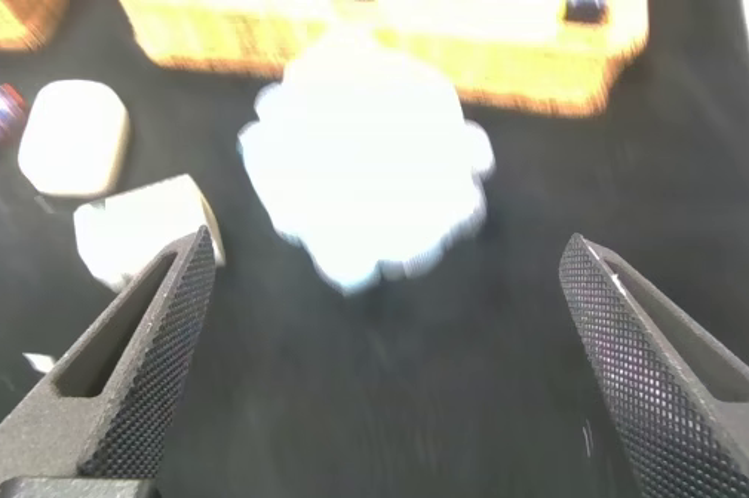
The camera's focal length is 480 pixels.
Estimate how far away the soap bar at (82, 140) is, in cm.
35.3
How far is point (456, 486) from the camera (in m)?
0.28
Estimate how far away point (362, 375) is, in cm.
31.0
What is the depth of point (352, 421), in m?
0.30
